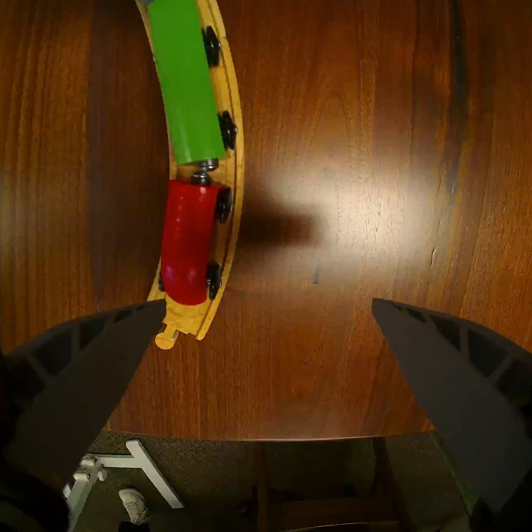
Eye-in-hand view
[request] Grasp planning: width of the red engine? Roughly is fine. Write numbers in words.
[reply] two centimetres
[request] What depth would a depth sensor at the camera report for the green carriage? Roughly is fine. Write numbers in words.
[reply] twelve centimetres
